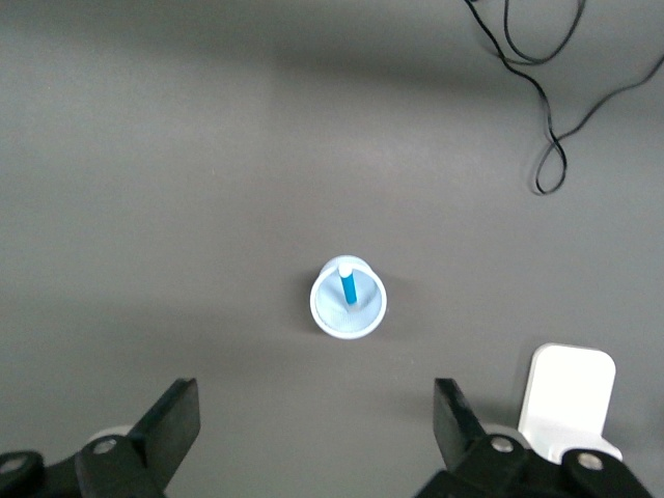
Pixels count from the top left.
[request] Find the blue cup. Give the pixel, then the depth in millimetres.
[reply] (320, 314), 489 millimetres
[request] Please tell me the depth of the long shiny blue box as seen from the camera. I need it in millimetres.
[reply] no long shiny blue box visible
